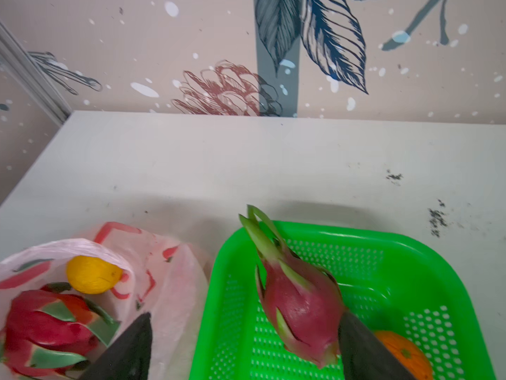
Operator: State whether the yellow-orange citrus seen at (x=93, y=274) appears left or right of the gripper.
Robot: left
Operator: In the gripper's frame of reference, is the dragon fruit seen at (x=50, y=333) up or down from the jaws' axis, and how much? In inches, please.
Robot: 7.0 down
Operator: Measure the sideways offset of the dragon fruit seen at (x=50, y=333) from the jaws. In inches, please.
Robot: 9.3 left
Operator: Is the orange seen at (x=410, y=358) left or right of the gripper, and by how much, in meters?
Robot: 0.164 right
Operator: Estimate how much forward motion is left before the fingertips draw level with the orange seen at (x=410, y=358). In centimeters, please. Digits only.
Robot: 8.0
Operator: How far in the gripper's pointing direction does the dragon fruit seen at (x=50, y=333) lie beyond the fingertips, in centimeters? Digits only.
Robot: 11.6
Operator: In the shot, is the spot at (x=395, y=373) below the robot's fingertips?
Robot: yes
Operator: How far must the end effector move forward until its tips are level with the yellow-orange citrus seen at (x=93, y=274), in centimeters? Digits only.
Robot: 18.3
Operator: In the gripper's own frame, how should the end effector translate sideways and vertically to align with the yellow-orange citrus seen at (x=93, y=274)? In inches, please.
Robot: 8.5 left, 6.2 down
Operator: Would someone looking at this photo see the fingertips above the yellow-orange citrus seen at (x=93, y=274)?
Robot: no
